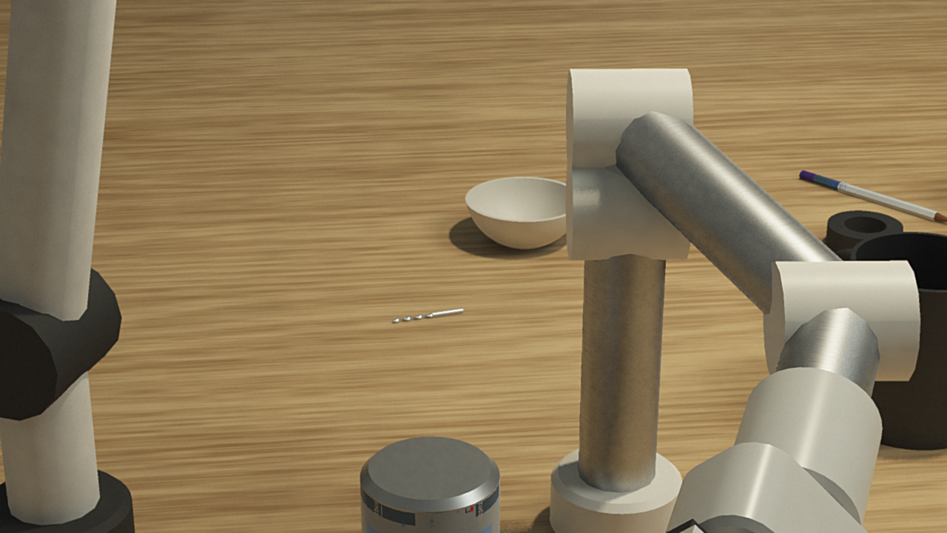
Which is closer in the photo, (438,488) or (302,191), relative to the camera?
(438,488)

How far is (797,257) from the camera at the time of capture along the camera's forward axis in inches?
33.26

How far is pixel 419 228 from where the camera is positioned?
1.424 metres

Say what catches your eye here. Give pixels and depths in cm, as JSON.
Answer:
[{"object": "bowl", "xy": [519, 206], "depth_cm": 143.1}]

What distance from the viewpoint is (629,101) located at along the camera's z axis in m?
0.922

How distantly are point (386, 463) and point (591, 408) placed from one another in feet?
0.545

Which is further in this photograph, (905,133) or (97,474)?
(905,133)

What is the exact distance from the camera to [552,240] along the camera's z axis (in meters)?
1.377

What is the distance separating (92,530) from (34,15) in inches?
11.18

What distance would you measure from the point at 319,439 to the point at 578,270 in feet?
1.001

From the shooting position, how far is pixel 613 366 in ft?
3.182

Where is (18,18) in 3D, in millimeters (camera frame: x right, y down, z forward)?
(-213, -116, 852)

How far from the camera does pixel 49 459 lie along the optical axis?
3.132ft

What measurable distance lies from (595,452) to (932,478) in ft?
0.738

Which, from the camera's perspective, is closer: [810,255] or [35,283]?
[810,255]

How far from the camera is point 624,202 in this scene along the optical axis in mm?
926

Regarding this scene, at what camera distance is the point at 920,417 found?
1.103 m

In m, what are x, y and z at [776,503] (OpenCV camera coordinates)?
(0.115, 0.090, 0.692)
